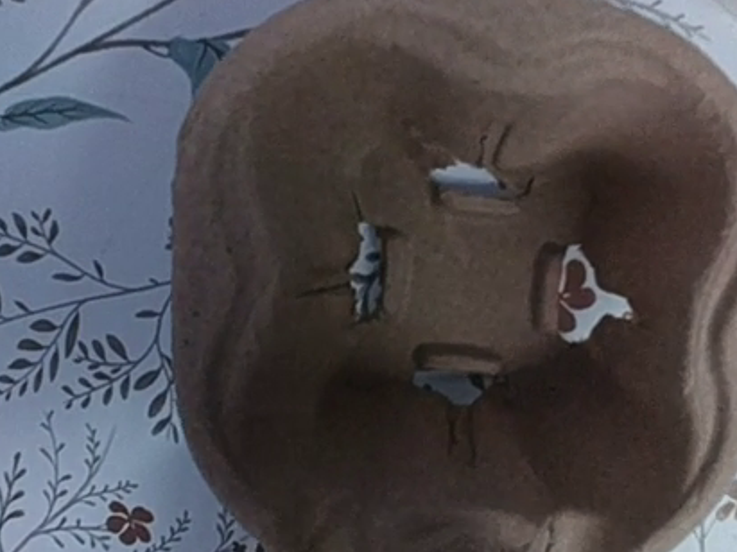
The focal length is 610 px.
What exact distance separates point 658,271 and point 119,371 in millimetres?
127

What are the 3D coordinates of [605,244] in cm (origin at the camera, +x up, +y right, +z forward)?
(0.7, 5.2, 12.7)

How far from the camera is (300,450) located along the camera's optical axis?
0.370ft

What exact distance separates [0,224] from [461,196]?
120mm

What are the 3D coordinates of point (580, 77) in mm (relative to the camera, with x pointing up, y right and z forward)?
(33, 34, 93)

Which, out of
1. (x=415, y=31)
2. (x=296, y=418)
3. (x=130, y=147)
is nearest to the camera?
(x=415, y=31)

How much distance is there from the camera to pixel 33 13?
13.9 cm

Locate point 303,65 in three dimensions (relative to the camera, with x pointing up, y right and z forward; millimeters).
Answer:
(34, -10, 94)

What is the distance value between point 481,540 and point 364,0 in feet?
0.301

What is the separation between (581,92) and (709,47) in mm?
64

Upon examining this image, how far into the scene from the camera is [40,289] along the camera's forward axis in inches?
5.73

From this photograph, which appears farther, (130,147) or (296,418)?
(130,147)

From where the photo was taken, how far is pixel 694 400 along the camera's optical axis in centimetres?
9.5

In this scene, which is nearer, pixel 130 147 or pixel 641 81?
pixel 641 81

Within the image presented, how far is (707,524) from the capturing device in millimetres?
138

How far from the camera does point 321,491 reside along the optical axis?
4.27 inches

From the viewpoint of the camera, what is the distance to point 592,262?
13.3 centimetres

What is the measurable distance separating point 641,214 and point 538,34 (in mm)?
44

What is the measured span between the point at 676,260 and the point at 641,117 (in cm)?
2.7

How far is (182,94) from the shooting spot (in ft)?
0.454

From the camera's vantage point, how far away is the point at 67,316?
0.477ft

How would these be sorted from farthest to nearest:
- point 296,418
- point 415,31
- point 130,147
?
1. point 130,147
2. point 296,418
3. point 415,31
